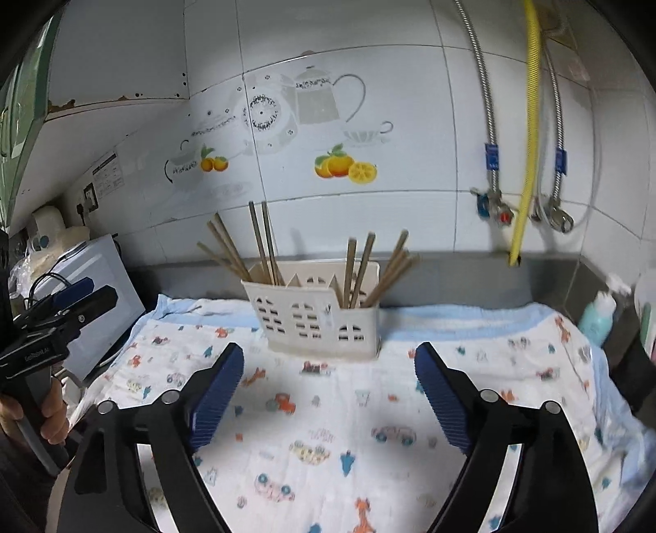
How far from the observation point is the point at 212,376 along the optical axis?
0.084m

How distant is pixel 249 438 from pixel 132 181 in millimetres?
622

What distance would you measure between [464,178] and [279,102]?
32.5cm

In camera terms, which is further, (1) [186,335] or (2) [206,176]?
(1) [186,335]

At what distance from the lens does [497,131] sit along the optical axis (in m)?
0.282

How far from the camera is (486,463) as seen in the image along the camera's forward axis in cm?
4.0

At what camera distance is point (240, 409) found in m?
0.323

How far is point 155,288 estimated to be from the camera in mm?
589

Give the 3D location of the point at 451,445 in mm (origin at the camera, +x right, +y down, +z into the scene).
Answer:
(151, 203, 230)

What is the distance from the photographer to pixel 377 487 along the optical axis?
20.7cm

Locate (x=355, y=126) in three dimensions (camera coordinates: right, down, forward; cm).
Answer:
(4.3, -23.6, 33.8)

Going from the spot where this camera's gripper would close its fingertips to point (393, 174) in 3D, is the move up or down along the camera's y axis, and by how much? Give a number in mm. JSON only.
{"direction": "up", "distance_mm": 202}

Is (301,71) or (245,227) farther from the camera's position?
(245,227)

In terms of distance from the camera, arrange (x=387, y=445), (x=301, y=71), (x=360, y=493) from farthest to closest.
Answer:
(x=301, y=71), (x=387, y=445), (x=360, y=493)

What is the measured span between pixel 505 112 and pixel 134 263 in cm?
95.9

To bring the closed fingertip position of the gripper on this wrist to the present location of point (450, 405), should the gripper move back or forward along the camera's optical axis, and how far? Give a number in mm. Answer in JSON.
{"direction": "back", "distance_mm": 58}

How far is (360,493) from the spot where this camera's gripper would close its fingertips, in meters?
0.218

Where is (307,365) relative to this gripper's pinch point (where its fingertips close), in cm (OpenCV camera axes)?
(-3.3, 10.1, 25.8)

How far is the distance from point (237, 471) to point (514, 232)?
0.569 meters

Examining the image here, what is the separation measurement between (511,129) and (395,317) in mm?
397

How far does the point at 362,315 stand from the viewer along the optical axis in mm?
328

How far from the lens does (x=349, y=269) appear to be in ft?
0.813

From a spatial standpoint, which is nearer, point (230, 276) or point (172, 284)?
point (230, 276)

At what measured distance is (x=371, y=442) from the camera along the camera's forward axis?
0.260 metres

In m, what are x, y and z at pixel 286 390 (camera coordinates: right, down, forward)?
(-0.061, 0.166, 0.350)

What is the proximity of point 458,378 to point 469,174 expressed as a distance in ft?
1.238

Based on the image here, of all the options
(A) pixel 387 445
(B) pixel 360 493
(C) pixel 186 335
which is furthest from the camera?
(C) pixel 186 335
